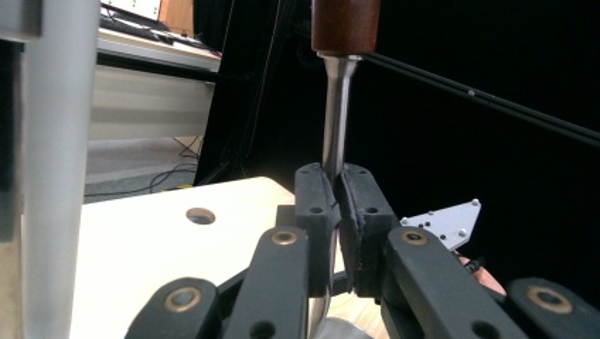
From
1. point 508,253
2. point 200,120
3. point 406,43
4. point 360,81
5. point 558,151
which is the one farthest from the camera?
point 200,120

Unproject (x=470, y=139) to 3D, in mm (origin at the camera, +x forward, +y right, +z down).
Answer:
(1099, 611, -110)

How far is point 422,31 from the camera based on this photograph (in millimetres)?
1147

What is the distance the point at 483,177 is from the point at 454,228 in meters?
0.97

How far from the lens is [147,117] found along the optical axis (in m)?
1.55

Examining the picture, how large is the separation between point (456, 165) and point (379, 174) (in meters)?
0.30

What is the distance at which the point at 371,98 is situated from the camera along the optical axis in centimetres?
128.8

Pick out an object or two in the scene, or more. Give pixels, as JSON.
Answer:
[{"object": "steel shaft", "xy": [337, 106]}]

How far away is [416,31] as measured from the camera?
1.16 metres

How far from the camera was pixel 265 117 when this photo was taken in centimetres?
159.4

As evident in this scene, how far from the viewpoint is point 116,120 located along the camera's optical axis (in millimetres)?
1436

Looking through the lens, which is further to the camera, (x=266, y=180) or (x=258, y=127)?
(x=258, y=127)

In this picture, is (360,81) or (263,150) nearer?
(360,81)

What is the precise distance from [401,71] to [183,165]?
1.39m

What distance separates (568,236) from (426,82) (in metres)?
0.69

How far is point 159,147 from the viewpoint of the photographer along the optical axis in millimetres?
2001

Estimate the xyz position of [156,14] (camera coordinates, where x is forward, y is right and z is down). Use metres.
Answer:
(1.631, -0.772, -0.831)

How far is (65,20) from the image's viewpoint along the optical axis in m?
0.09
